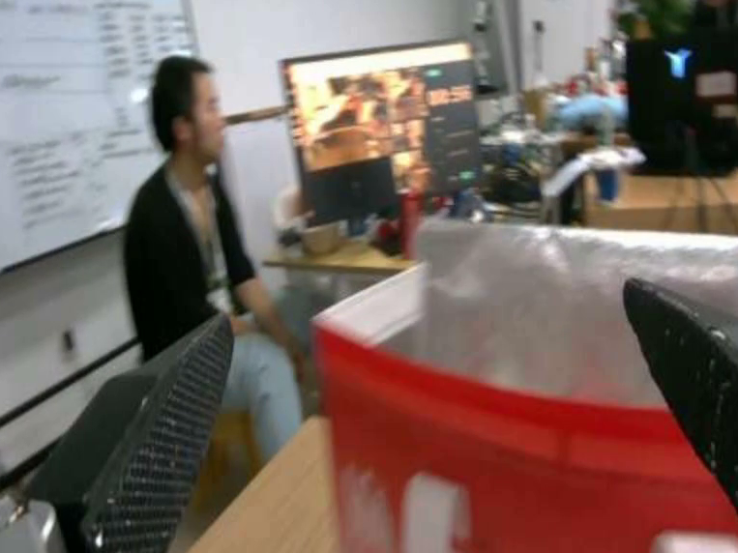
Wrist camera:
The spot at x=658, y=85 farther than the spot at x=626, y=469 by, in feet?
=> Close to 4.5 feet.
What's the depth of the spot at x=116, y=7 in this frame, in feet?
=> I'd say 7.5 feet.
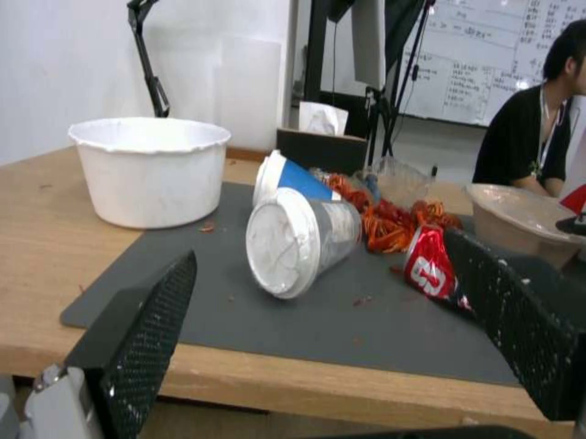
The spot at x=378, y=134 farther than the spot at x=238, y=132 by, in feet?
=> Close to 5.8 feet.
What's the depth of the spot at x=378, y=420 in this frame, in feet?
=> I'd say 0.8 feet.
